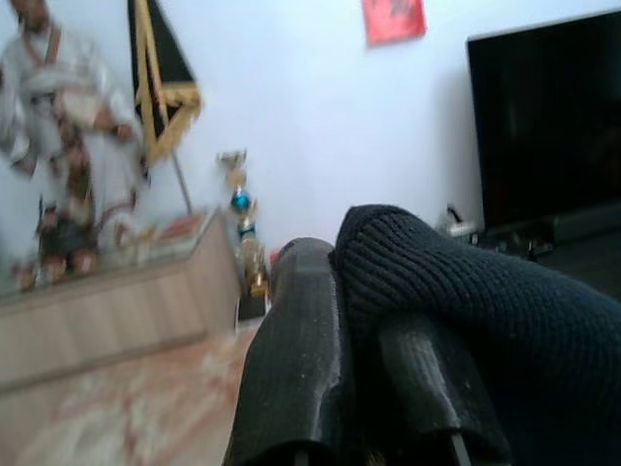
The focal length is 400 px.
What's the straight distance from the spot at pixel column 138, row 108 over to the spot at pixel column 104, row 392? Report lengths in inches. 34.2 inches.
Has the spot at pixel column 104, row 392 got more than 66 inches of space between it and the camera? No.
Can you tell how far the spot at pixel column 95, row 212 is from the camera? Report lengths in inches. 40.4 inches.
